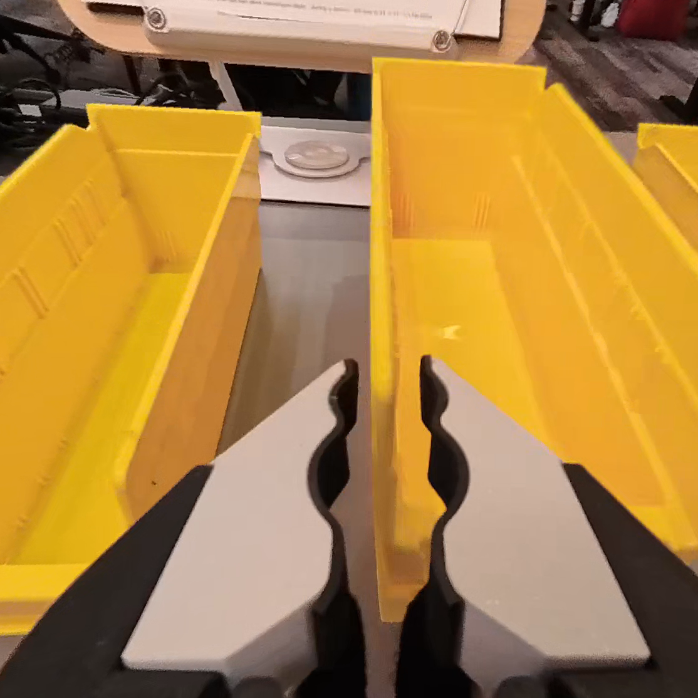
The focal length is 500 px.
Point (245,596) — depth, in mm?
68
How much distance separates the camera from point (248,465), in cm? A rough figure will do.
9
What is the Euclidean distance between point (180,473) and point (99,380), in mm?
153
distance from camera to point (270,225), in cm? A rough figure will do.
45
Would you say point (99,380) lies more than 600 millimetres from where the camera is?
No
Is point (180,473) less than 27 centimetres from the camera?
Yes
